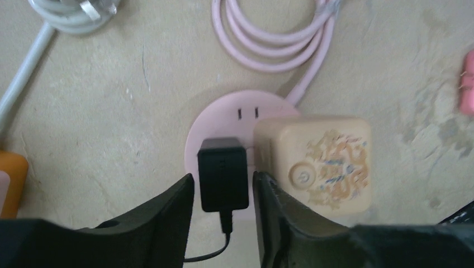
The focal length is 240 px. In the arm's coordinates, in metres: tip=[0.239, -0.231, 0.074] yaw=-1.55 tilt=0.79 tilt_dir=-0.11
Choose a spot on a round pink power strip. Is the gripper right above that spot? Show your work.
Round pink power strip: pixel (229, 117)
Spot straight below the gripper: (227, 175)
Error right in the image ≈ 0.006 m
Error up in the image ≈ 0.036 m
Image right, in the arm's axes = (cos(yaw), sin(yaw)) = (cos(-1.55), sin(-1.55)) = (0.021, -1.000)
Image up, in the arm's axes = (-sin(yaw), cos(yaw)) = (1.000, 0.021)
Move = error right × image right + error up × image up = 0.006 × (0.021, -1.000) + 0.036 × (1.000, 0.021) = (0.036, -0.005) m
Target = tip + move = (0.239, -0.231) + (0.036, -0.005) = (0.275, -0.236) m
Length of the move = √(0.036² + (-0.005)²) = 0.036 m
Lined up (within 0.02 m)? 0.036 ≥ 0.02, so no
